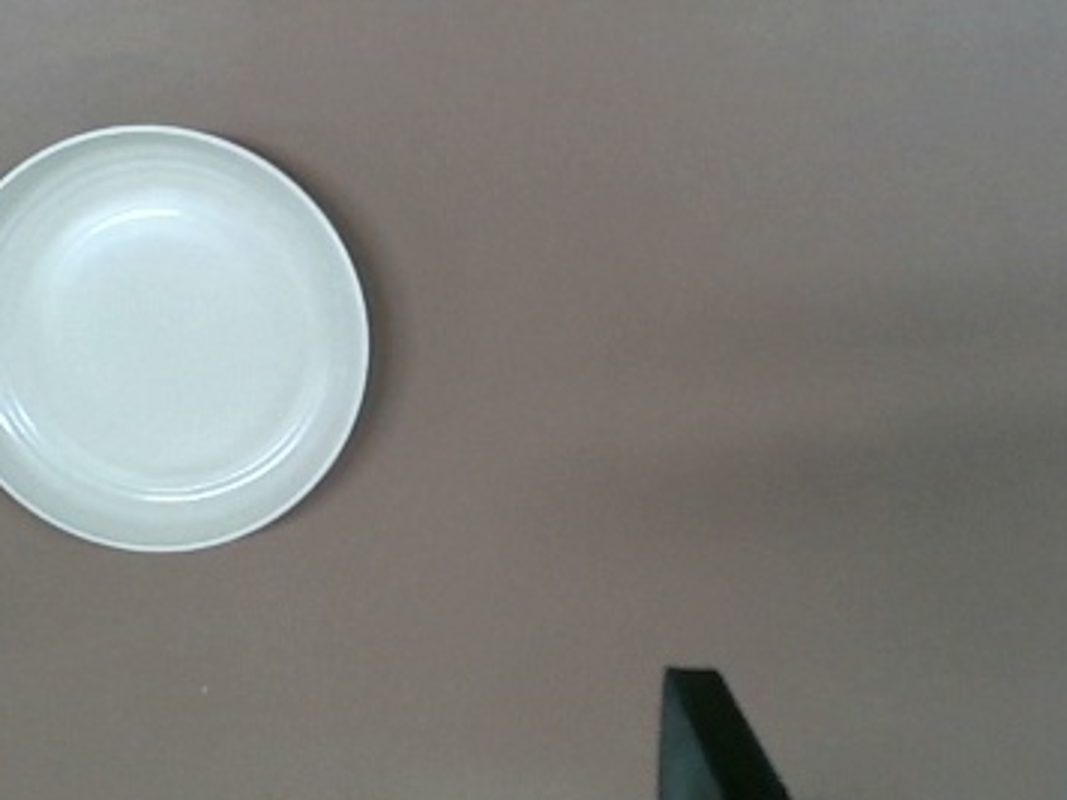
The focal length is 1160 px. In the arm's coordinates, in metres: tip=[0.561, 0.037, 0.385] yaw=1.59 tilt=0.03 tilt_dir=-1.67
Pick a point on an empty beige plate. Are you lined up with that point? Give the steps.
Empty beige plate: at (157, 337)
Going straight down, the gripper lands at: (397, 306)
Error right in the image ≈ -0.114 m
Error up in the image ≈ -0.013 m
Image right, in the arm's axes = (cos(yaw), sin(yaw)) = (cos(1.59), sin(1.59)) = (-0.019, 1.000)
Image up, in the arm's axes = (-sin(yaw), cos(yaw)) = (-1.000, -0.019)
Move = error right × image right + error up × image up = -0.114 × (-0.019, 1.000) + (-0.013) × (-1.000, -0.019) = (0.015, -0.114) m
New position = tip + move = (0.561, 0.037) + (0.015, -0.114) = (0.576, -0.077) m
Length of the move = √(0.015² + (-0.114)²) = 0.115 m
Lined up (within 0.02 m)? 0.115 ≥ 0.02, so no
